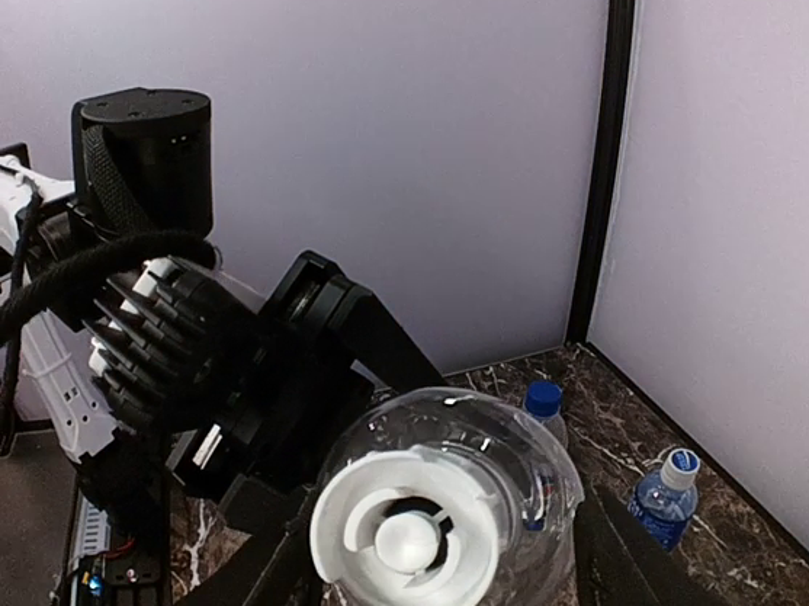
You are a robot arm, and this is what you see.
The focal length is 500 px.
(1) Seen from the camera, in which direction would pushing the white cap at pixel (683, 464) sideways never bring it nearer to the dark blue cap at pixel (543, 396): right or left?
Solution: Right.
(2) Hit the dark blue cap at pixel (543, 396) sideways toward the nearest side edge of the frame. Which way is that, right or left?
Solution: Right.
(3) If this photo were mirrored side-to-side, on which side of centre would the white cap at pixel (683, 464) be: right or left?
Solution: Left.
